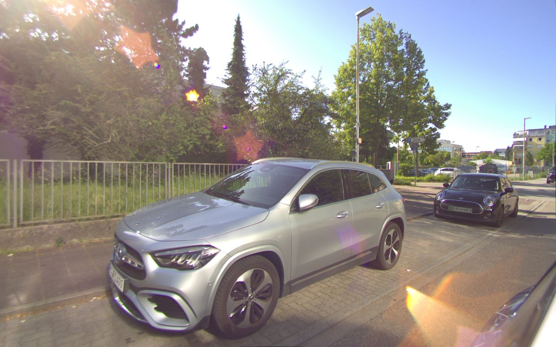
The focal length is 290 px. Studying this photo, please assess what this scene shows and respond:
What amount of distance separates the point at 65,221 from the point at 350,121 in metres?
23.2

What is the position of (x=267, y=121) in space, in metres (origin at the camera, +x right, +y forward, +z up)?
(-0.29, 11.87, 1.92)

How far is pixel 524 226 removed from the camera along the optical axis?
7930 millimetres

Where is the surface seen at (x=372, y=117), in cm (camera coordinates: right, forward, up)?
(819, 2397, 423)

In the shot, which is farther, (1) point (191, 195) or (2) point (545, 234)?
(2) point (545, 234)

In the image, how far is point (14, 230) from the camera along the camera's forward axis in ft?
14.9

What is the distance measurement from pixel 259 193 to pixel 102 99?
21.0 ft

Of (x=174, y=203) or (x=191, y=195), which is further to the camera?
(x=191, y=195)

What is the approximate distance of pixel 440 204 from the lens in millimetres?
8661

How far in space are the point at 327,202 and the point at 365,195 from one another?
0.52m

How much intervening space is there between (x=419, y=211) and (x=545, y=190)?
14.2 m

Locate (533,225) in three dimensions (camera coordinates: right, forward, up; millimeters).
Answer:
(7396, 8187, -1515)

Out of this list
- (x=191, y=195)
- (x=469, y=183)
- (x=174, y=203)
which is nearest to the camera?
(x=174, y=203)

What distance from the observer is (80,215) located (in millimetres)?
5207

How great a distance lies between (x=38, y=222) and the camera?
16.4 ft

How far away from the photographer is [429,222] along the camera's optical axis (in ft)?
27.0

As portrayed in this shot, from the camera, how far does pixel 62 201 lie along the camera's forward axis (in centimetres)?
557

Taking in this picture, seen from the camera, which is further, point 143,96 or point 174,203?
point 143,96

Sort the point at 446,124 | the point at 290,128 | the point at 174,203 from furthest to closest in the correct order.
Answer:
the point at 446,124 > the point at 290,128 > the point at 174,203

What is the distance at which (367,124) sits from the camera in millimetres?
23842

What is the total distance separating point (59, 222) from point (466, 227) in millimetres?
9342

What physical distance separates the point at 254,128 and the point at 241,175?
7.44m

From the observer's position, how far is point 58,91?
7718 mm
